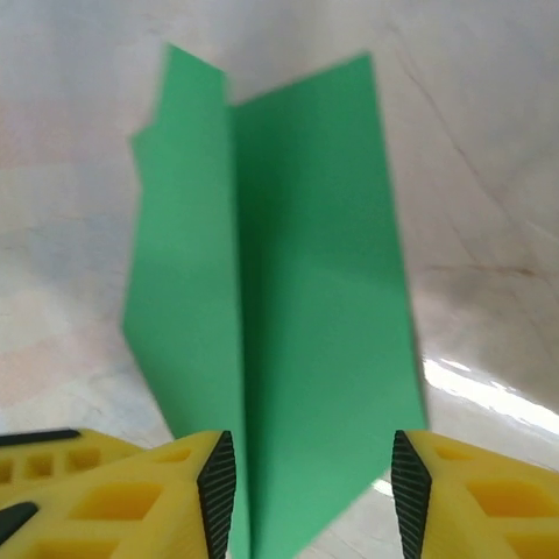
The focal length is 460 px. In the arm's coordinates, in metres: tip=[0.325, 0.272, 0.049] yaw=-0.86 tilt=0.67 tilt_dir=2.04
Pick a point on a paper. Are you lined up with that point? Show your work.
Paper: pixel (325, 366)
Going straight down, the gripper lands at: (397, 380)
Gap right in the picture: about -0.023 m
Gap up in the picture: about -0.002 m
Picture right, in the arm's axes = (cos(yaw), sin(yaw)) = (cos(-0.86), sin(-0.86)) = (0.652, -0.758)
Picture up, in the arm's axes = (-sin(yaw), cos(yaw)) = (0.758, 0.652)
Move = gap right * picture right + gap up * picture up = -0.023 * (0.652, -0.758) + (-0.002) * (0.758, 0.652) = (-0.017, 0.016) m
Goal = tip + move = (0.325, 0.272) + (-0.017, 0.016) = (0.308, 0.288) m
Distance to move = sqrt((-0.017)^2 + 0.016^2) = 0.023 m
Lined up (within 0.02 m)? 0.023 >= 0.02, so no
